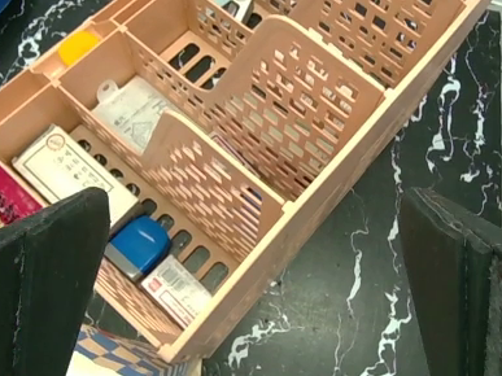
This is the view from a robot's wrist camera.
Question: The peach organizer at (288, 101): how far in front of the fingers, along the direction the hand points? Roughly is fine.
Answer: 6 in

Question: Is the peach organizer right of the gripper or left of it?
Answer: right

